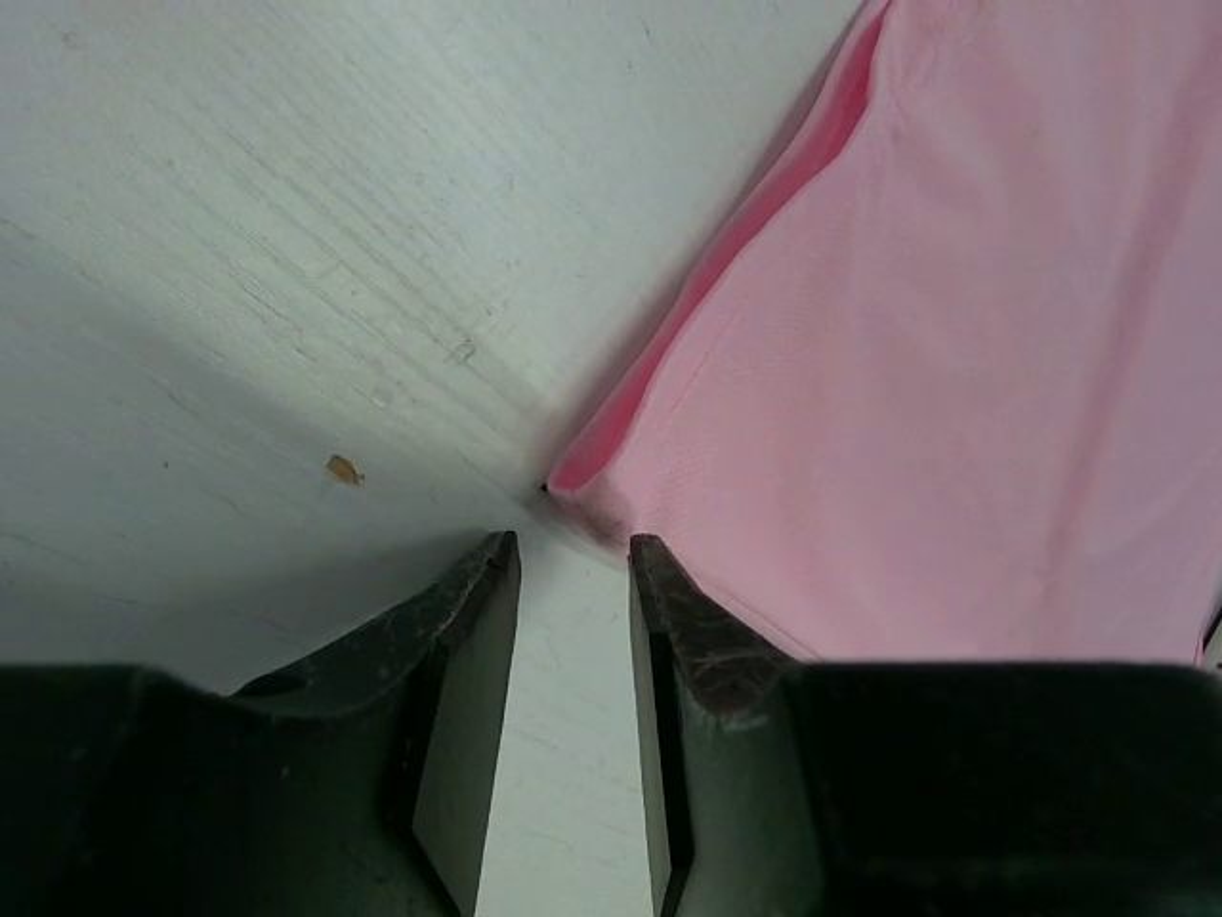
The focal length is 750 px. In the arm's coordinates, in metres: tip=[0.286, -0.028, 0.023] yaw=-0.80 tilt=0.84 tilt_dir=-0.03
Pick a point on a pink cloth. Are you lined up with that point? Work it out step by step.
Pink cloth: at (913, 425)
Going straight down, the gripper lands at: (540, 532)
Gap right in the picture ~ 0.133 m
Gap up in the picture ~ 0.001 m
Picture right, in the arm's axes = (cos(yaw), sin(yaw)) = (cos(-0.80), sin(-0.80)) = (0.697, -0.717)
Picture up, in the arm's axes = (-sin(yaw), cos(yaw)) = (0.717, 0.697)
Move = gap right * picture right + gap up * picture up = 0.133 * (0.697, -0.717) + 0.001 * (0.717, 0.697) = (0.093, -0.095) m
New position = tip + move = (0.286, -0.028) + (0.093, -0.095) = (0.379, -0.123) m
Distance to move = sqrt(0.093**2 + (-0.095)**2) = 0.133 m
Lined up (within 0.02 m)? 0.133 >= 0.02, so no
